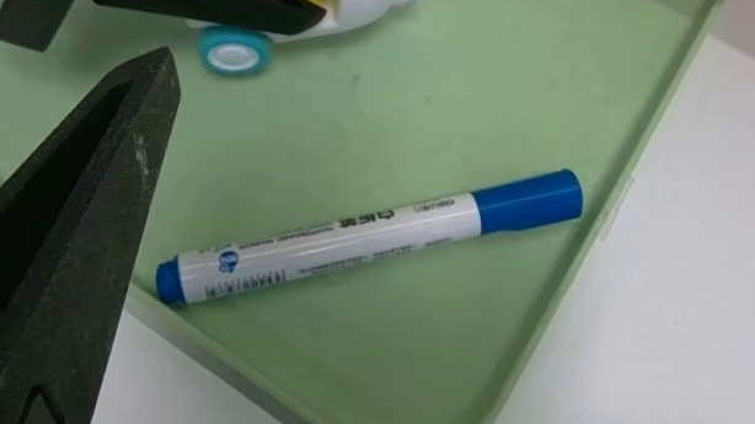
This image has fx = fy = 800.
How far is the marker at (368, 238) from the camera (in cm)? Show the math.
Real size ≈ 14.5 cm
Endpoints: (155, 285), (582, 192)
Size in pixels = sqrt((582 - 155)^2 + (285 - 192)^2) = 437 px
Distance = focal length * real size / size in pixels = 800 * 14.5 / 437 = 26.5 cm
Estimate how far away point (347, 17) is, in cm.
29.1
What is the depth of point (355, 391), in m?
0.251
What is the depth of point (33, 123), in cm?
29.4
